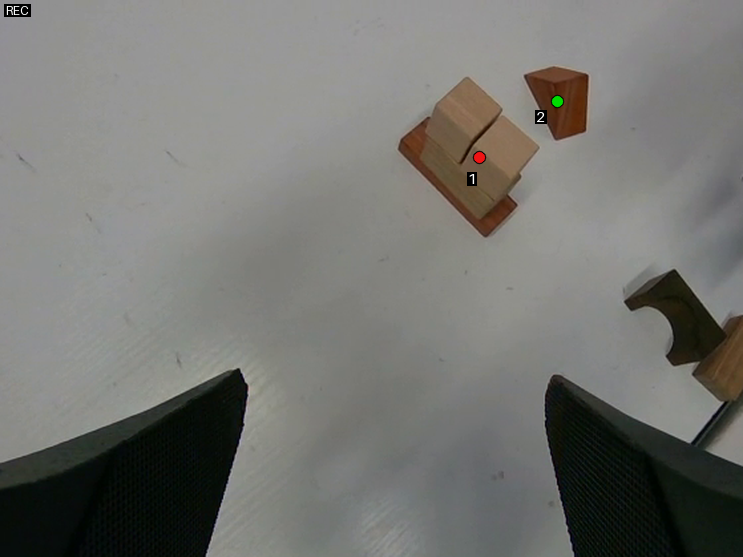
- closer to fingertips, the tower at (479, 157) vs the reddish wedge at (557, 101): The tower.
